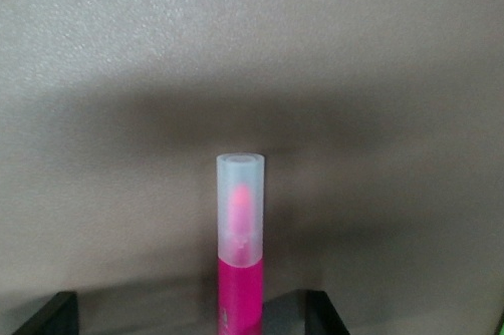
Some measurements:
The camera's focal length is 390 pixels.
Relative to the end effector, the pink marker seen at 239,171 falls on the right.
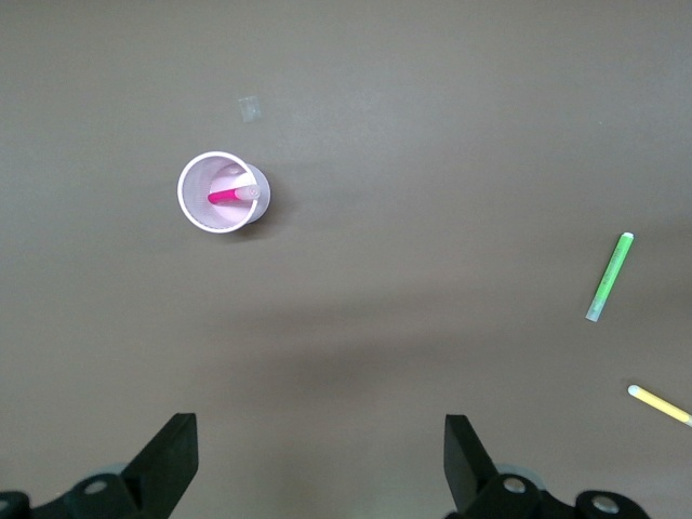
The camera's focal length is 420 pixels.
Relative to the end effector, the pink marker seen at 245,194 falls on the left.
